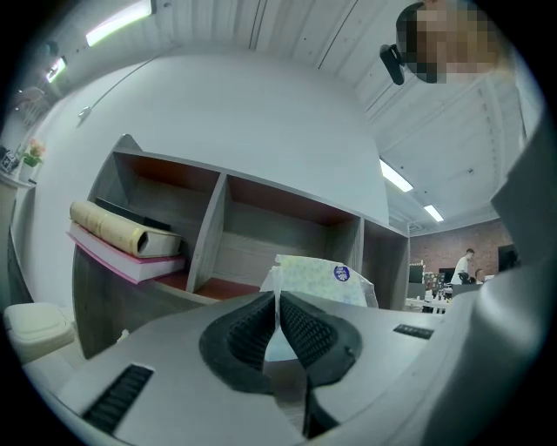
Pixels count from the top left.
Is the point at <232, 125> or the point at <192, 161> the nearer one? -> The point at <192, 161>
Find the real distance, not the image one, between the point at <192, 161> and the point at <264, 253>. (in inches) -> Approx. 10.3 inches
Is it the point at <239, 269> or the point at <211, 199> that's closer to the camera? -> The point at <211, 199>
which one closer to camera, the point at <232, 112> or the point at <259, 228>? -> The point at <259, 228>
What distance is the point at <264, 253> from the camera at, in inches? -> Approx. 13.2 inches
How long would a straight line from the point at <239, 269> to the point at <232, 125> be, in inches? -> Approx. 19.3 inches
